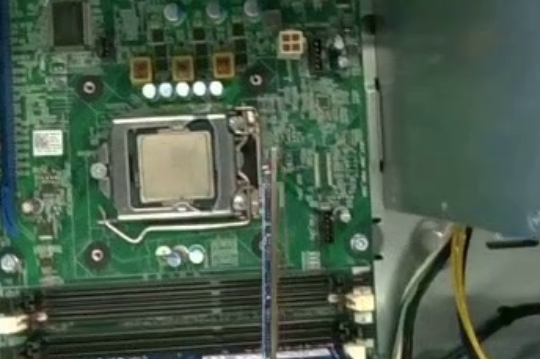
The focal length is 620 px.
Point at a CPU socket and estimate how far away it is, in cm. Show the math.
Location: (187, 168)
Edge pixels: (109, 173), (259, 161)
Size in the image = √((259 - 109)² + (173 - 161)²) = 150 px
Real size ≈ 6.7 cm
Depth = focal length · real size / size in the image = 620 · 6.7 / 150 = 27.7 cm
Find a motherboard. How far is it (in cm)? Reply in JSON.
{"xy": [57, 97], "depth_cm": 27.9}
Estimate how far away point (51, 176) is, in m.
0.278
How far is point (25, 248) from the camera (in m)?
0.277
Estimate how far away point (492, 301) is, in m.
0.297
